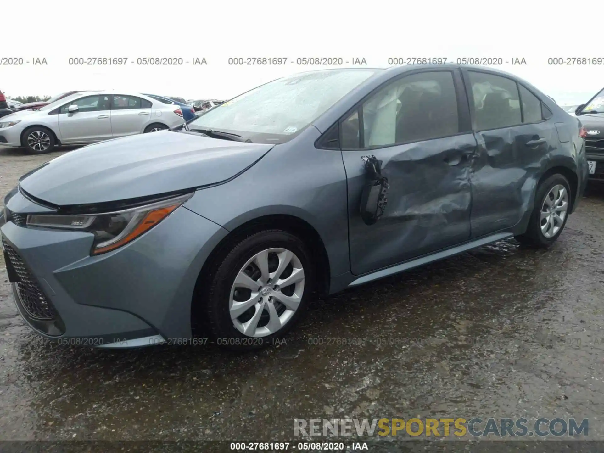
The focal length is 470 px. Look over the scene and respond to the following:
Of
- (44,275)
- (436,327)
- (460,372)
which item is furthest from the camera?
(436,327)

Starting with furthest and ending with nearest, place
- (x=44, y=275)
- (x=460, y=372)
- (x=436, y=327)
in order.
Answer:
(x=436, y=327) > (x=460, y=372) > (x=44, y=275)

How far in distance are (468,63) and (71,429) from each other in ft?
11.1

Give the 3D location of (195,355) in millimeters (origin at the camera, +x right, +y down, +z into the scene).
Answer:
(-564, 680, 2498)

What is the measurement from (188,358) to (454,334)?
151 cm

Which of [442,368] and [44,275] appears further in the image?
[442,368]

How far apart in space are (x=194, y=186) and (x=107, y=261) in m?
0.50

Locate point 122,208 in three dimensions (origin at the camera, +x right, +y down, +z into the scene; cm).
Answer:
(-78, -8, 205)

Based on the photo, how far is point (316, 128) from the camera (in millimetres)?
2619

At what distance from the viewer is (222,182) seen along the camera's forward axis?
2.24 meters

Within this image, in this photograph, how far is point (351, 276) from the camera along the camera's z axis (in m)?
2.75

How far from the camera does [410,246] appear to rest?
9.73 feet

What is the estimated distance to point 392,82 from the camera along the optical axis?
294cm

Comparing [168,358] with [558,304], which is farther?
[558,304]

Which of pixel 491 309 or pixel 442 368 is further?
pixel 491 309

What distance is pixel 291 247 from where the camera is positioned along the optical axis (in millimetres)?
2451

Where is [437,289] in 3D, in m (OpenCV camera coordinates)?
(0.96, 0.45, 3.33)

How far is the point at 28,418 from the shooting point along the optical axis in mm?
2027

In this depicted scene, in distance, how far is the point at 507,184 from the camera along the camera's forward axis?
3.45m

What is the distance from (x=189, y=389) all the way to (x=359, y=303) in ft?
4.27

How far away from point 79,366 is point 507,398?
2096mm

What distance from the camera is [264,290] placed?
2.41 meters

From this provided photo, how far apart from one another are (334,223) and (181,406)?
46.5 inches
